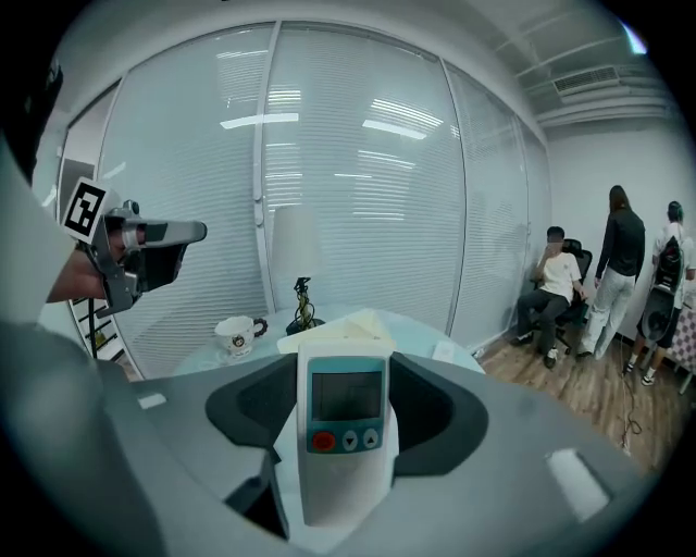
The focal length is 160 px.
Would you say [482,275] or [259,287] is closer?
[259,287]

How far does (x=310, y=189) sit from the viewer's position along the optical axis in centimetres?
60.6

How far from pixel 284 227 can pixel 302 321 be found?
271 mm

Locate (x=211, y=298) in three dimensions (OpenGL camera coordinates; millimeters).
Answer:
(-590, -96, -593)

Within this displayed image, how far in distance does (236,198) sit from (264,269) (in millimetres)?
306

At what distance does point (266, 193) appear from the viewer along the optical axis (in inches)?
22.25

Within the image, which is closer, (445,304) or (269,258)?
(269,258)

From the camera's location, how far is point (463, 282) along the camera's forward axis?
945 mm

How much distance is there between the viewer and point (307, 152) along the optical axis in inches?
22.15

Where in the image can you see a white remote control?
[346, 435]

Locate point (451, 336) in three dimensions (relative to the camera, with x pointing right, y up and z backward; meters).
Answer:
(0.775, -0.445, -1.054)

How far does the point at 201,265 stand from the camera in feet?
1.815

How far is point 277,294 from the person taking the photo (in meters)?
0.674

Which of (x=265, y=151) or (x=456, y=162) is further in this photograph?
(x=456, y=162)

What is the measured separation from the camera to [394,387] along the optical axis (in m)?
0.078

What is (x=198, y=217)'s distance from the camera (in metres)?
0.506

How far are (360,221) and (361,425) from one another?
698 millimetres

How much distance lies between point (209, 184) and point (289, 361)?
2.553 feet
